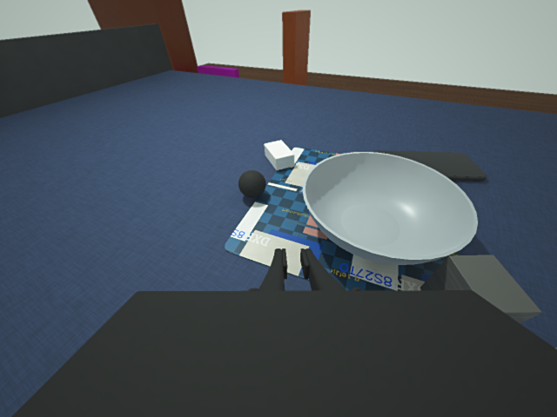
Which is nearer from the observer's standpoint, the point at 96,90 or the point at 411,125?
the point at 411,125

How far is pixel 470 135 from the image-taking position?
17.61 inches

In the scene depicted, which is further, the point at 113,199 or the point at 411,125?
the point at 411,125

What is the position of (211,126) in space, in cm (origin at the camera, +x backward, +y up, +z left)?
(-51.5, 19.6, 15.8)

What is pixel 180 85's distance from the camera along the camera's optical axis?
78.1cm

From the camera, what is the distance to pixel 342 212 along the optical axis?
0.29 meters

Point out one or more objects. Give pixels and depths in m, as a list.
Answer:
- block [484, 283]: 0.159 m
- phone [445, 163]: 0.357 m
- ball [251, 183]: 0.293 m
- bowl [388, 208]: 0.291 m

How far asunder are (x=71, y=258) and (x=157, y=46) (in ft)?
3.27

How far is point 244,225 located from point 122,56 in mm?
939

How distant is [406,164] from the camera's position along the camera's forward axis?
285 millimetres

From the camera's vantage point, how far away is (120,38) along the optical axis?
77.5 cm

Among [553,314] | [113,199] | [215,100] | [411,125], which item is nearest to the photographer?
[553,314]

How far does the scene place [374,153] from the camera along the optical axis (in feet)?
0.97

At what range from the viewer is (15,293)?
22.5cm

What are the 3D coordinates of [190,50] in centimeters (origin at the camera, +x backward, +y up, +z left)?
(-212.7, 155.3, 86.8)

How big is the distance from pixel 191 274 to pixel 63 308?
0.398ft

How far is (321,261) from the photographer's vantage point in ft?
0.79

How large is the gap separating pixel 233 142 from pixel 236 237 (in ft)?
0.84
